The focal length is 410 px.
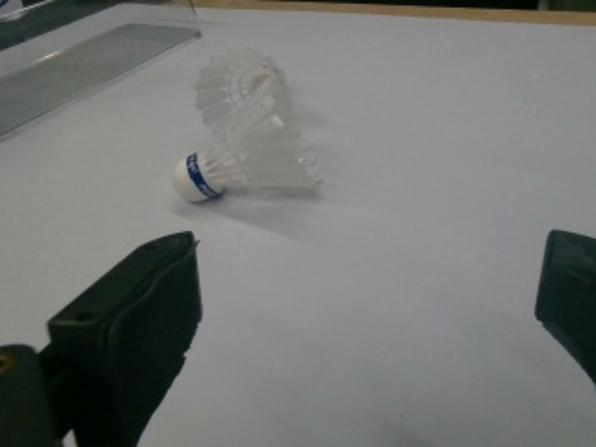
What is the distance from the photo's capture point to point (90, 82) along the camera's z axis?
41.0 cm

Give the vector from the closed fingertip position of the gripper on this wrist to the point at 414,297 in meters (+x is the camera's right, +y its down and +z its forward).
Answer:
(0.030, 0.024, 0.055)

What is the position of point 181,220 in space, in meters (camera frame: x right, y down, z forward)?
(-0.064, -0.002, 0.231)

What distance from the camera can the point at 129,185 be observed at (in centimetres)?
26.7

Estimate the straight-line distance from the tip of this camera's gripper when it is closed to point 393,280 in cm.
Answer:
7.0

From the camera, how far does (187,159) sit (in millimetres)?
226

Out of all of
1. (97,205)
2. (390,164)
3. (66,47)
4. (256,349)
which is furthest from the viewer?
(66,47)

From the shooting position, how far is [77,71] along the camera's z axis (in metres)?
0.442

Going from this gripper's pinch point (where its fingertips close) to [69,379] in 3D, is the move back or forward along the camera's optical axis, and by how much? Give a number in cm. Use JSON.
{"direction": "back", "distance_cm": 5.0}

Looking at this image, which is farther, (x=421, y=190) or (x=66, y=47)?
(x=66, y=47)

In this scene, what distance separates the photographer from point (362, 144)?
0.257 m

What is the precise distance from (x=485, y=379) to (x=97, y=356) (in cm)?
12.7

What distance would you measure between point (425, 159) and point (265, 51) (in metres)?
0.242

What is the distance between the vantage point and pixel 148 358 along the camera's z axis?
69 mm

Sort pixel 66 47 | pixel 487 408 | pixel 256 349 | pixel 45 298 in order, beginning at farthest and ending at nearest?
pixel 66 47 → pixel 45 298 → pixel 256 349 → pixel 487 408

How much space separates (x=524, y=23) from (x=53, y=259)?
0.424 meters

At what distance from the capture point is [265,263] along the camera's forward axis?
7.72 inches

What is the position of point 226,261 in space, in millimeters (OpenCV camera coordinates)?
(-34, 19, 201)

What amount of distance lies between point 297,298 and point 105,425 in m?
0.119

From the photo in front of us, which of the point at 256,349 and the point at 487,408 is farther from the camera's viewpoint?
the point at 256,349

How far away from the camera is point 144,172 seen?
27.7 centimetres

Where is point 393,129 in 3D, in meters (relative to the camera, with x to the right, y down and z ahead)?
(0.064, -0.062, 0.264)

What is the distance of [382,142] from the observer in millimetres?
254

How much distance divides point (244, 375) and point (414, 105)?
0.216m

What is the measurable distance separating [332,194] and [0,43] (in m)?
0.298

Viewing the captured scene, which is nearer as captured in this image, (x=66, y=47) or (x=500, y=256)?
(x=500, y=256)

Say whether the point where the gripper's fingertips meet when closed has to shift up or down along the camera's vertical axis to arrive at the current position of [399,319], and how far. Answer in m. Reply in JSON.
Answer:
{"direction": "down", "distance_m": 0.032}
